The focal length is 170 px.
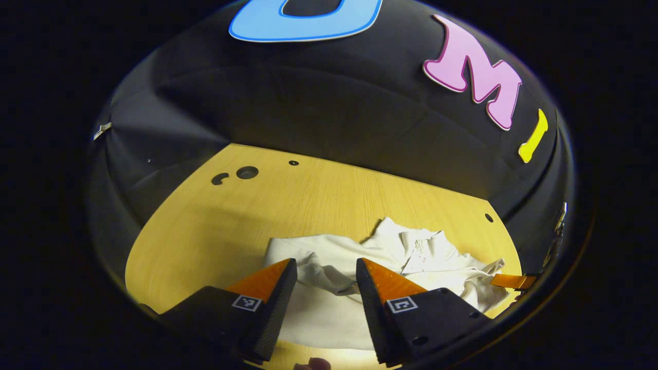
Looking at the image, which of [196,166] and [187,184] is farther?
[196,166]

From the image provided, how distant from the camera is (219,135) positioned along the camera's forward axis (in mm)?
400

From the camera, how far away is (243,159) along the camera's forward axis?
1.320 ft

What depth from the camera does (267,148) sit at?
1.478 ft

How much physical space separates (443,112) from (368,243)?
35.7 centimetres

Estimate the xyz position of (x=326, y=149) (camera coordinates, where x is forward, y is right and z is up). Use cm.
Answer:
(42.4, -0.4, 11.7)

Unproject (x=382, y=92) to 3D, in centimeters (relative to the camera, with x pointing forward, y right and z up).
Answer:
(26.5, 10.9, 21.7)

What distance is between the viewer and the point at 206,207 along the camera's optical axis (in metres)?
0.253

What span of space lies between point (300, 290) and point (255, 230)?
0.434 ft

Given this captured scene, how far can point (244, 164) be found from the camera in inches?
15.27

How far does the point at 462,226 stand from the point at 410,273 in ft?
0.903

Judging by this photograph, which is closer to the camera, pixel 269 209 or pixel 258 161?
pixel 269 209

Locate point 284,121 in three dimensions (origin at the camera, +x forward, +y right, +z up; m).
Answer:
(0.355, -0.105, 0.181)

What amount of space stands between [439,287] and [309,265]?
0.762 feet

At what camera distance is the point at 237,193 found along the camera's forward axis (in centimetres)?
30.4

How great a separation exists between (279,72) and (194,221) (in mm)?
363

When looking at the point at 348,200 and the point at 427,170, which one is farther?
the point at 427,170

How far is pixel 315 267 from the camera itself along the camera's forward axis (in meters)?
0.190

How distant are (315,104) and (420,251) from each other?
1.292ft

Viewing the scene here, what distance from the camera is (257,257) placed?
209mm

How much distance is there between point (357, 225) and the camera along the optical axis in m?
0.298
